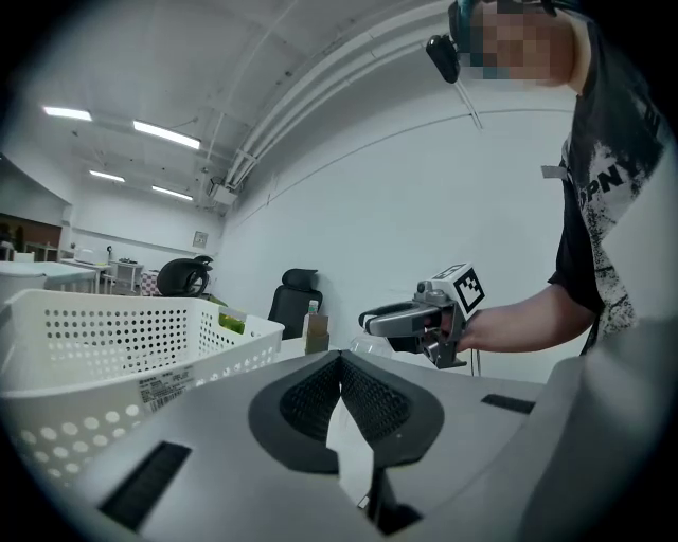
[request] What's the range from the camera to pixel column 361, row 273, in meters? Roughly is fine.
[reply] 0.99 m.
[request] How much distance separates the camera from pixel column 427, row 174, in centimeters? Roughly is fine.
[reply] 77 cm.
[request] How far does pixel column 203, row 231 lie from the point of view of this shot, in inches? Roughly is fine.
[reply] 179 in.
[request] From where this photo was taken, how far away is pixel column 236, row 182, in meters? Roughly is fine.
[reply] 2.65 m.
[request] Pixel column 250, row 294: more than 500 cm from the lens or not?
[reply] No.
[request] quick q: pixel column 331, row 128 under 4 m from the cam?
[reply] Yes.
